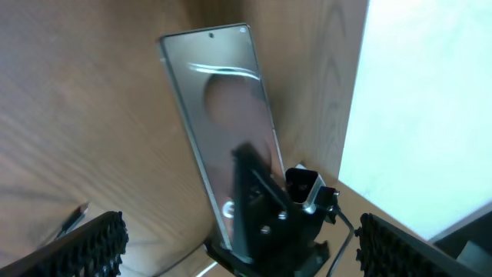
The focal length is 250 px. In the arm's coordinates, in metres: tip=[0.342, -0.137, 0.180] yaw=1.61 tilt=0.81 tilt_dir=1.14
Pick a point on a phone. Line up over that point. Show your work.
Phone: pixel (209, 56)
Going straight down, the gripper lands at: (80, 55)
Offset right in the picture ~ 0.056 m
Offset up in the picture ~ 0.015 m
Picture right, in the arm's axes = (cos(yaw), sin(yaw)) = (cos(1.61), sin(1.61)) = (-0.039, 0.999)
Picture up, in the arm's axes = (-sin(yaw), cos(yaw)) = (-0.999, -0.039)
Move = offset right * picture right + offset up * picture up = 0.056 * (-0.039, 0.999) + 0.015 * (-0.999, -0.039) = (-0.017, 0.055) m
Goal = tip + move = (0.342, -0.137) + (-0.017, 0.055) = (0.325, -0.082) m
Length of the move = sqrt((-0.017)**2 + 0.055**2) = 0.058 m
Lined up before the move (within 0.02 m)? 0.058 >= 0.02, so no
